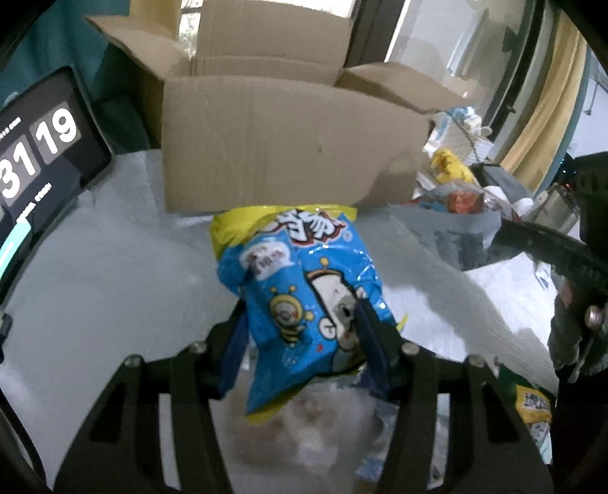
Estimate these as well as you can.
d(the surface at 385,437, the surface at 167,157) (meters): 0.26
range to the surface at 385,437 (meters): 0.12
depth at the surface at 285,64 (meters): 0.30
the surface at 261,438 depth from viewpoint (meters): 0.11
Euclidean the surface at 425,312–the surface at 479,259 (meters): 0.08
depth margin the surface at 425,312 over the surface at 479,259 (meters): 0.05
camera range to the surface at 338,342 (meters): 0.09
3D dist the surface at 338,342 to the surface at 261,438 (meters): 0.09
